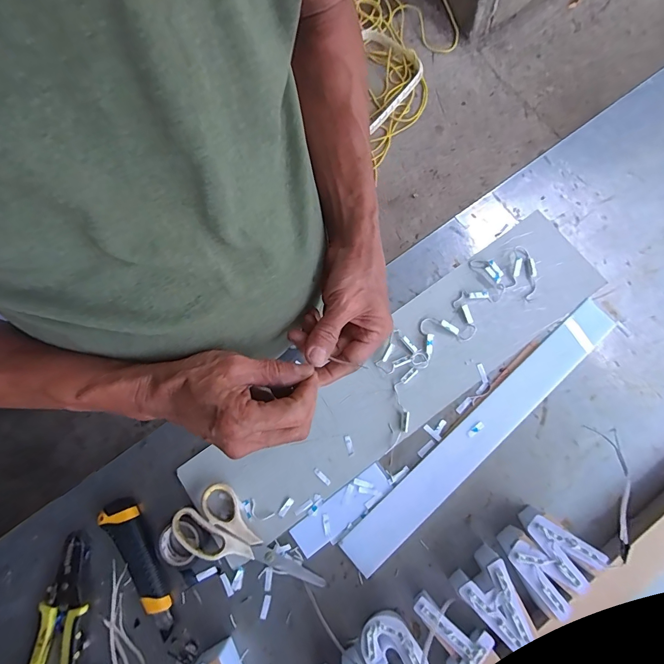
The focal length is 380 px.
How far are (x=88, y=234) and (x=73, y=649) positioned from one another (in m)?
0.485

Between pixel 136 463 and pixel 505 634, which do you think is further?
pixel 136 463

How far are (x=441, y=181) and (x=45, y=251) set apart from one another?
1417mm

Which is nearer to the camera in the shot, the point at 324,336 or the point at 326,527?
the point at 324,336

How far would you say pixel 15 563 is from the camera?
18.13 inches

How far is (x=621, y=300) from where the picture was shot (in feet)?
1.682

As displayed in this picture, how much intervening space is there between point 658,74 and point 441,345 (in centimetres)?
57.7

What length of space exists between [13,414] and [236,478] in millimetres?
1154

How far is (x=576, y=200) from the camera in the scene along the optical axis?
1.789 ft

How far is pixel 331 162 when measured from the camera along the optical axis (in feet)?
1.150

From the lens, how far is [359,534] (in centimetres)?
45.4

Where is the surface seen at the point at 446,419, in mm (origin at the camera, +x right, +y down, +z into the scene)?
(148, 113, 486)

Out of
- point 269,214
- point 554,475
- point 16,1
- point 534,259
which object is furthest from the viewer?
point 534,259

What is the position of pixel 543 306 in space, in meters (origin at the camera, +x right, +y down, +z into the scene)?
(0.286, -0.035, 0.510)

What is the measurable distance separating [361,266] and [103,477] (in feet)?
1.407

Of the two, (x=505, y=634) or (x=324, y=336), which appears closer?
(x=324, y=336)

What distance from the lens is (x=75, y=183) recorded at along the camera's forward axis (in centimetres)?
18.8

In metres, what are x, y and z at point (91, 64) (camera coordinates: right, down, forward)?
(-0.099, -0.110, 0.155)

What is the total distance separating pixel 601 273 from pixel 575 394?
0.570 ft

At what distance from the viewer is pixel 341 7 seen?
0.325 m

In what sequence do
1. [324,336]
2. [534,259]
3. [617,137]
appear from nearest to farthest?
1. [324,336]
2. [534,259]
3. [617,137]

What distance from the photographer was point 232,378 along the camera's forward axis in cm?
28.5

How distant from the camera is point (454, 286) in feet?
1.707
